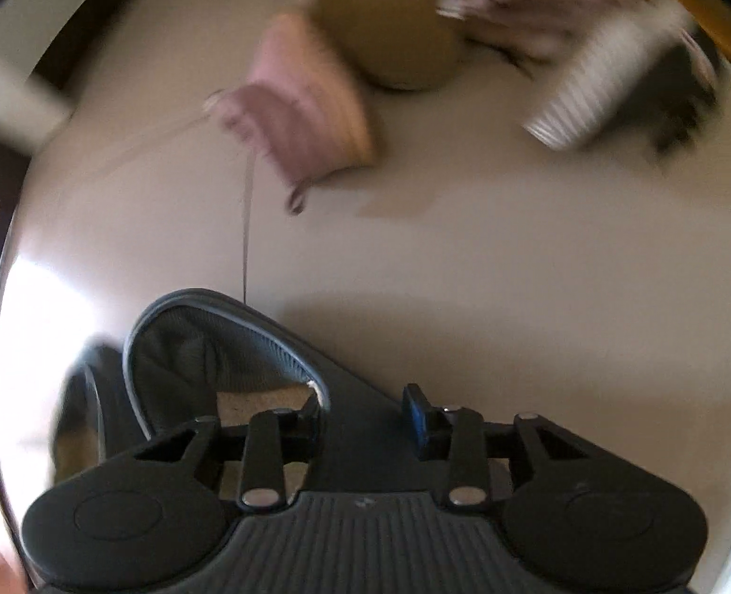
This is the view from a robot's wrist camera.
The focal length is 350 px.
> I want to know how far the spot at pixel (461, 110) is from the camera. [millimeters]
199 millimeters
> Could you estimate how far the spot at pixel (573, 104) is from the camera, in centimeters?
12.2 centimeters
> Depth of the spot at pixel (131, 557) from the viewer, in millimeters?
33 millimeters
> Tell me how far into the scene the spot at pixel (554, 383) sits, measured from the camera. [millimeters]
158 millimeters
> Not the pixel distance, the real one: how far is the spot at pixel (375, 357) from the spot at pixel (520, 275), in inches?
3.5 inches
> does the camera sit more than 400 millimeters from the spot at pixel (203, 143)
nope
